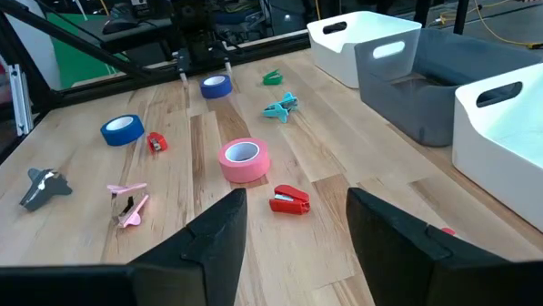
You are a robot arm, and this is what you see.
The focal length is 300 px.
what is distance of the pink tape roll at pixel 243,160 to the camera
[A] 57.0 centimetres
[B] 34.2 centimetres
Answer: B
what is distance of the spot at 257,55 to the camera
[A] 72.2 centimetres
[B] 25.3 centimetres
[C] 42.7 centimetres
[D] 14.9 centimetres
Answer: A
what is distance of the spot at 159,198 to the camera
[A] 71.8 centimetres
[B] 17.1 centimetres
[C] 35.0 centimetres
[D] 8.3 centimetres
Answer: C
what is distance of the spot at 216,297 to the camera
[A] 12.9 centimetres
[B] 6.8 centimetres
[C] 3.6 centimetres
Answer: B
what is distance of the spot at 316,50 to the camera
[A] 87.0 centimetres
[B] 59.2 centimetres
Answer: B
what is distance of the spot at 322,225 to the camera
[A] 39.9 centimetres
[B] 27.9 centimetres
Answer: B
